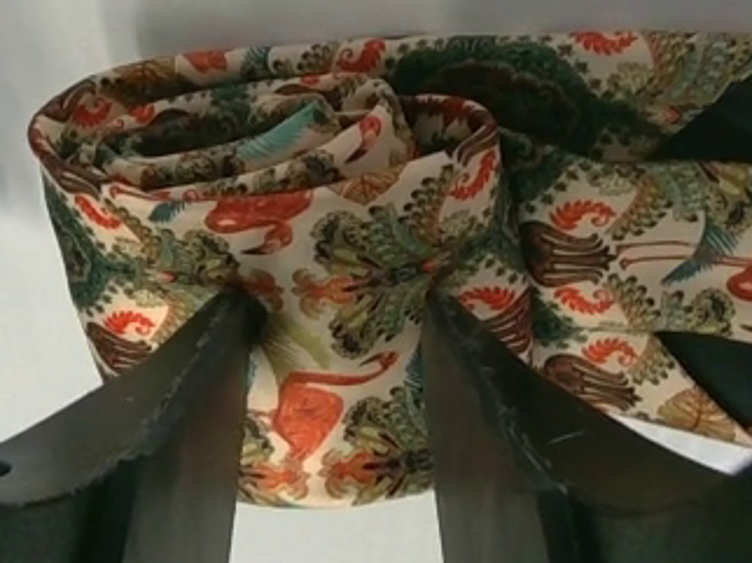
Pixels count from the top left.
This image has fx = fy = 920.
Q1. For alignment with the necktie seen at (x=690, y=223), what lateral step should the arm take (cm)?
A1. right by 5.6

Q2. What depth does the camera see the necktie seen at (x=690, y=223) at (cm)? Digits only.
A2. 14.3

